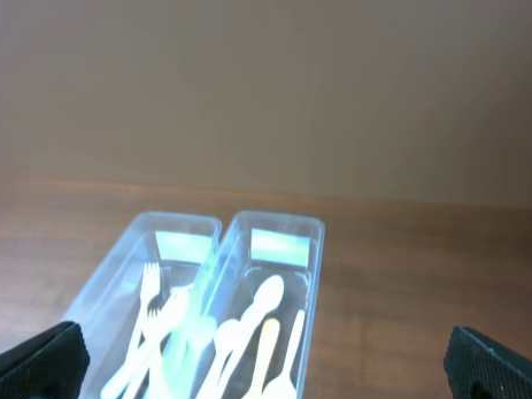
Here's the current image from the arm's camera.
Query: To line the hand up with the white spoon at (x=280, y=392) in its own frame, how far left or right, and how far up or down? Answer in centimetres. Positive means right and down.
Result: 1.6, 30.6
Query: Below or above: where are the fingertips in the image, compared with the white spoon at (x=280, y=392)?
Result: above
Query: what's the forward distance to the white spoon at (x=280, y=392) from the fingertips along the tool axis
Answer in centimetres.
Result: 23.1
